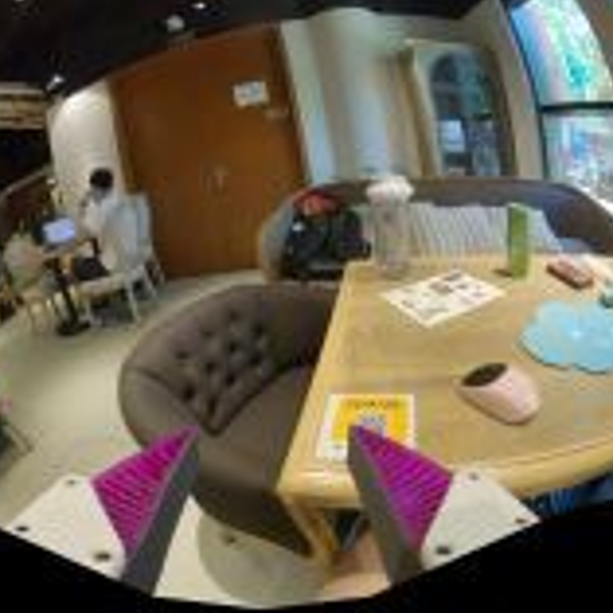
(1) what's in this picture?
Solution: a gripper with two purple-lined jaws is in front of a wooden table with a few items on it, in what looks like a cafe.
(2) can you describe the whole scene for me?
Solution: it's an indoor seating area that looks like a cafe, with a wooden table holding a tall glass, some cards and a few other small things. a dark tufted chair sits beside the table, and a backpack rests on the sofa behind it. further back there's a brown door and a person sitting at another table with a laptop.
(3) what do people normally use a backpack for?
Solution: carrying their belongings
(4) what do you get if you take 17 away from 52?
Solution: 52 minus 17 is 35.
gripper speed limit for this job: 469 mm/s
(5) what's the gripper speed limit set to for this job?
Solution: the gripper speed limit is 469 mm/s.
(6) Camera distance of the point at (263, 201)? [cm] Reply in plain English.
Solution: By my estimate, the point at (263, 201) is 313.4 centimetres from the camera.
